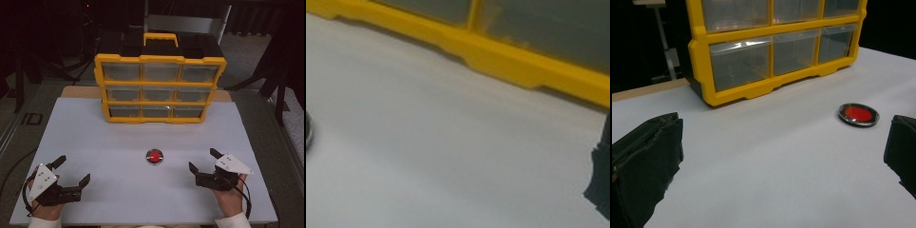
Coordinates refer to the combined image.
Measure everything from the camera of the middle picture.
Query: Camera distance of the surface at (385, 109)?
(a) 28.4 centimetres (b) 15.9 centimetres
Result: a
Query: How far does the surface at (497, 126) lie from the point of view of this shot?
(a) 29.1 centimetres (b) 47.6 centimetres
Result: a
Query: For this image, determine the depth of the surface at (566, 17).
(a) 30.0 centimetres (b) 20.7 centimetres
Result: a
Query: So how far away from us is the surface at (441, 144) in this picture?
(a) 39.6 centimetres (b) 58.8 centimetres (c) 18.0 centimetres (d) 26.7 centimetres
Result: d
Query: i need the depth for the surface at (392, 55)
(a) 47.7 centimetres (b) 33.8 centimetres (c) 23.9 centimetres
Result: b
Query: i need the depth for the surface at (370, 60)
(a) 21.3 centimetres (b) 32.6 centimetres (c) 13.9 centimetres (d) 50.0 centimetres
Result: b
Query: I need the actual distance from the surface at (385, 109) to the surface at (370, 60), not the on-screen one.
(a) 6.2 centimetres (b) 9.1 centimetres
Result: a
Query: Estimate depth: the surface at (515, 86).
(a) 60.5 centimetres (b) 110.7 centimetres (c) 18.1 centimetres (d) 33.1 centimetres
Result: d
